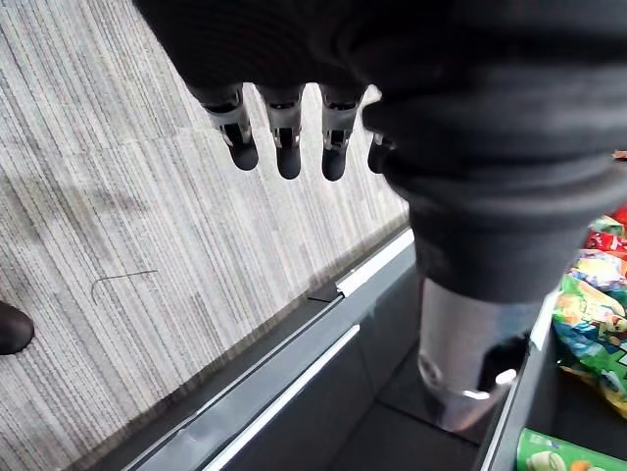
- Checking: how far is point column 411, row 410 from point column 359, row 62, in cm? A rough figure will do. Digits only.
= 76
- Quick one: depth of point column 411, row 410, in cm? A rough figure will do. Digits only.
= 67
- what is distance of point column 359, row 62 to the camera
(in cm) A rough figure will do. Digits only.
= 6
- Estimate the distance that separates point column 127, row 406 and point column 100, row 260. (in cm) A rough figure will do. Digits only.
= 25
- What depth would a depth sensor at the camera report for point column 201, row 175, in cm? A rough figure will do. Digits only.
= 62
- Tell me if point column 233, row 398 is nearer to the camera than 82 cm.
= yes
